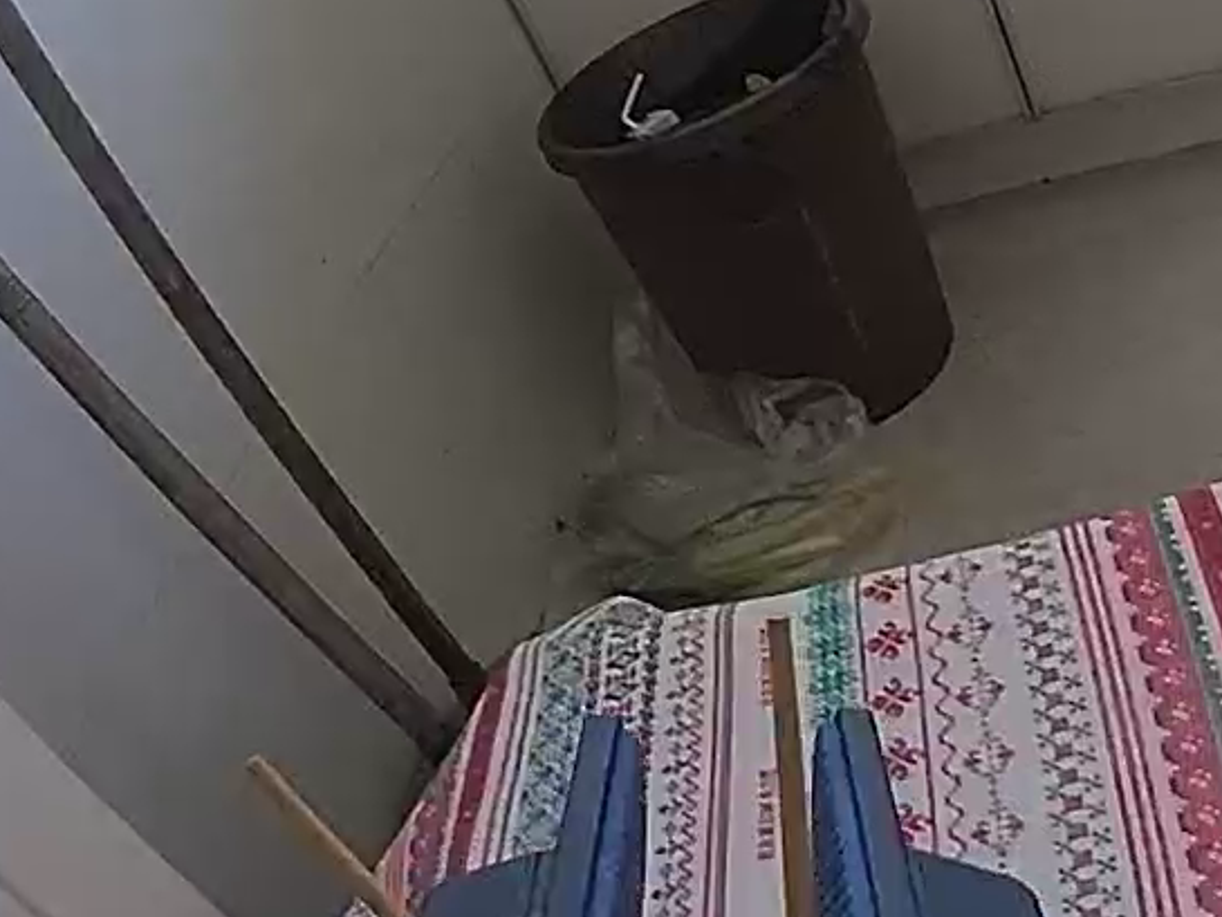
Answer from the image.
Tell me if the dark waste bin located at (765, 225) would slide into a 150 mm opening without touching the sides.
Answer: No.
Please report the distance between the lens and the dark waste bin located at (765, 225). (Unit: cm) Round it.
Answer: 96
